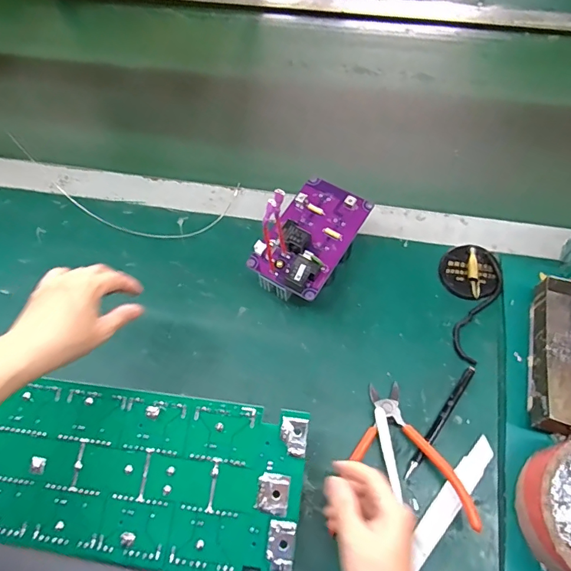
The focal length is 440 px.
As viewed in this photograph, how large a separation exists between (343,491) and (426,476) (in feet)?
0.421

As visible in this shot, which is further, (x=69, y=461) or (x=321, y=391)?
(x=321, y=391)

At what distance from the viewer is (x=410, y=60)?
2.323 feet

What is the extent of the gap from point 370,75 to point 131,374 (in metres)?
0.571

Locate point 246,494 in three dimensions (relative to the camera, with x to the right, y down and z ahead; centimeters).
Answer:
(-3.3, 17.8, 37.5)

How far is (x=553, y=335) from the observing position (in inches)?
18.74

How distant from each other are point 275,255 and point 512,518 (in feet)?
1.118

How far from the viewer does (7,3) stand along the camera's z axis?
86.5cm

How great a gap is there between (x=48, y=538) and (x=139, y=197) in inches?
15.86

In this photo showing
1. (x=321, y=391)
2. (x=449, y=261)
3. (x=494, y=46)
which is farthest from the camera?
(x=494, y=46)

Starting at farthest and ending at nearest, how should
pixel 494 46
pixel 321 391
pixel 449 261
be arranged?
pixel 494 46
pixel 449 261
pixel 321 391

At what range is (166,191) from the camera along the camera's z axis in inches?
23.55

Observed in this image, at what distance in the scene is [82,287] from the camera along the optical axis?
0.347 metres

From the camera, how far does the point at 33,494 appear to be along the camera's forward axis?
0.386m

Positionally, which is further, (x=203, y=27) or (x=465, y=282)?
(x=203, y=27)

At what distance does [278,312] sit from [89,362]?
221mm

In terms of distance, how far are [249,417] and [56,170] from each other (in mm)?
455

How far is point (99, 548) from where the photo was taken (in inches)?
14.64

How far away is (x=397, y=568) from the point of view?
12.33 inches

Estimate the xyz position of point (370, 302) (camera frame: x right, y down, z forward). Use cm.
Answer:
(10.0, 2.0, 51.8)

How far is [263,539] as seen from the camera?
0.365 meters

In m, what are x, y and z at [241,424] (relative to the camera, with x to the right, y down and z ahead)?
(-0.039, 0.123, 0.390)

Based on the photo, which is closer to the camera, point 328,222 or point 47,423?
point 47,423
